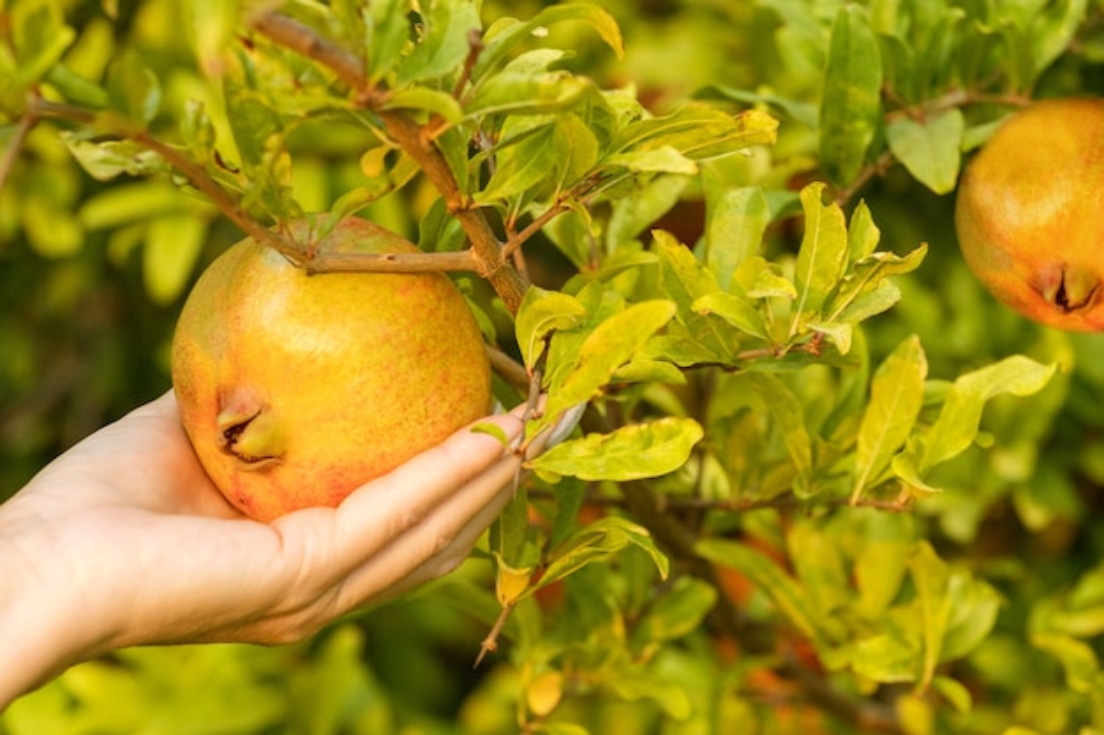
* **estimated depth of the yellow pomegranate seen at (x=321, y=371) (cm):** 62.9
* **closest to lens, the green leaf seen at (x=623, y=452) or the point at (x=944, y=163):** green leaf seen at (x=623, y=452)
* **the point at (x=138, y=492) z distance from camera (cm):** 69.1
* **camera range to the point at (x=286, y=534) (cm):** 65.1
* **the point at (x=718, y=228) range from camera (cm):** 73.1
* **the point at (x=718, y=228) → the yellow pomegranate seen at (x=321, y=371) length (cm):** 16.6
